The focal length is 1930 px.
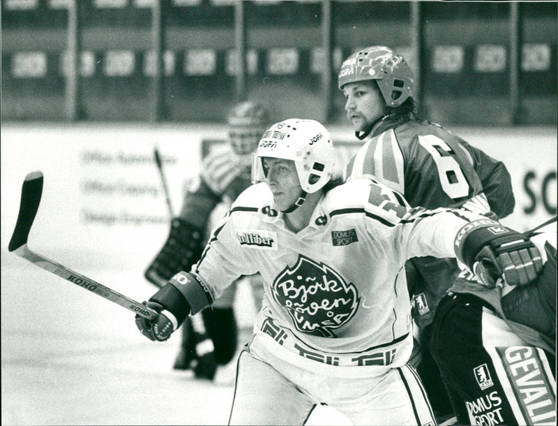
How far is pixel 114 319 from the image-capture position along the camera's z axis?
432 inches

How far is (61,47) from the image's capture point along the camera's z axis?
1197cm

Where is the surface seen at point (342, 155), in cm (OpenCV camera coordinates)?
(31, -28, 936)

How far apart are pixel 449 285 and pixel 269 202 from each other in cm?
109

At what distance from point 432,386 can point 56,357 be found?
3.90 m

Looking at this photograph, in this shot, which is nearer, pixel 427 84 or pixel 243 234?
pixel 243 234

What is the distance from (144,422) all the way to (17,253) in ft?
8.74

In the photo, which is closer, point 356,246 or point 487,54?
point 356,246

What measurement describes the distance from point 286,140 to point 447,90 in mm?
5274

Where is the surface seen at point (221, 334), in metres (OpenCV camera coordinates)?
(-0.27, 0.57, 9.09)

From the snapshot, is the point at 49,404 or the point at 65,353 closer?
the point at 49,404

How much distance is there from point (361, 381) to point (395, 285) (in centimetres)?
27

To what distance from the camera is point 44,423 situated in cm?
707

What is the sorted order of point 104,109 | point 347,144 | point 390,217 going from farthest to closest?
point 104,109, point 347,144, point 390,217

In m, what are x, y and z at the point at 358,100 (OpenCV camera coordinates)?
(0.24, -0.34, 5.83)

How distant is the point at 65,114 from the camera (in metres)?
12.1

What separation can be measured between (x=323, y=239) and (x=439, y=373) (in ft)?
4.62

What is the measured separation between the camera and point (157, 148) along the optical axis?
1177 cm

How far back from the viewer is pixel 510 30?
383 inches

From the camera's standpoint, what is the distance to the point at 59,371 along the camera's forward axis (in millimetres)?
9156

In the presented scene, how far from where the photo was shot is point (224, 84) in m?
11.3

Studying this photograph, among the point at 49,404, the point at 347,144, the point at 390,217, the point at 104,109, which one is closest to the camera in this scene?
the point at 390,217

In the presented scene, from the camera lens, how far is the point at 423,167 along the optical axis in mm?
5672
